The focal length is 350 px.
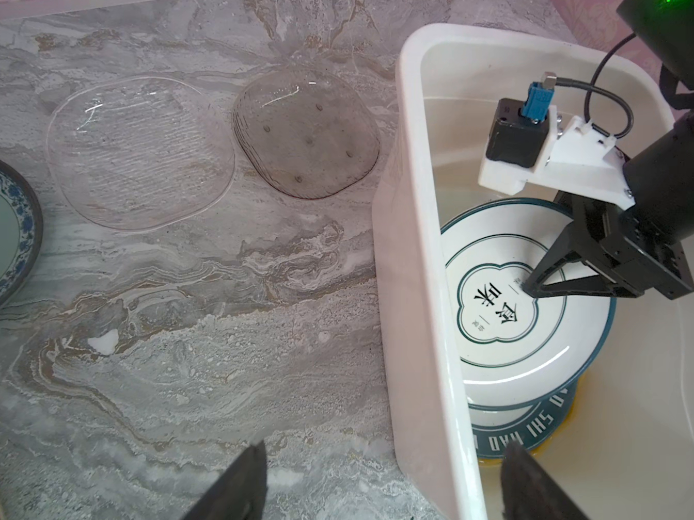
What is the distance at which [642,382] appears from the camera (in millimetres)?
264

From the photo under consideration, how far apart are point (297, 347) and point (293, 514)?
126mm

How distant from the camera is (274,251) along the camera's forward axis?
0.352 m

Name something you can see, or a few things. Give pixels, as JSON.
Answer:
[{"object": "bin", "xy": [401, 281]}]

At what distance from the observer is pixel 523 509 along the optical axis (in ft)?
0.246

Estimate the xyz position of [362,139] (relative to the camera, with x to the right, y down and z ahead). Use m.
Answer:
(0.021, -0.132, 0.408)

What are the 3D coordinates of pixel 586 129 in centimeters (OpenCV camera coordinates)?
(14.5, -7.4, 19.5)

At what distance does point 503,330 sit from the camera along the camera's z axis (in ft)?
0.954

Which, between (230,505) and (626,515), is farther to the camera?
(626,515)

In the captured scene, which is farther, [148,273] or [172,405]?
[148,273]

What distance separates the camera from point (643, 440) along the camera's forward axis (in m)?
0.255

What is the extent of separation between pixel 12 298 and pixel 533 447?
44.5 centimetres

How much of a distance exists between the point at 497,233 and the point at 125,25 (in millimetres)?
430

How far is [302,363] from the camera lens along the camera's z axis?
1.071ft

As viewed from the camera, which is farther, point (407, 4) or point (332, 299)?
point (407, 4)

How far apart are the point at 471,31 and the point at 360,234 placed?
19.8cm

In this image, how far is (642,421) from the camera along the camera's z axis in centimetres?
25.9

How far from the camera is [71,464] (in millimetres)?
281
